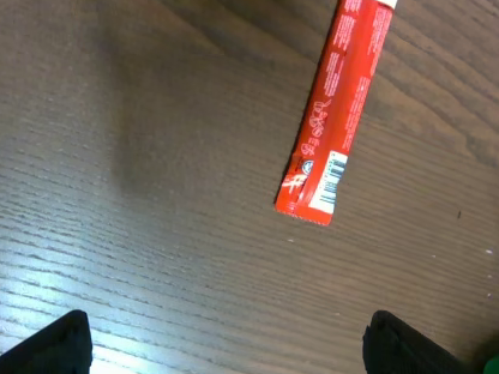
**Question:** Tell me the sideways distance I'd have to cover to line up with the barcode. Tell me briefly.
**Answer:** In the left-right direction, the barcode is displaced from the claw by 5.4 cm right.

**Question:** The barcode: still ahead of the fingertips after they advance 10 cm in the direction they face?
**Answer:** yes

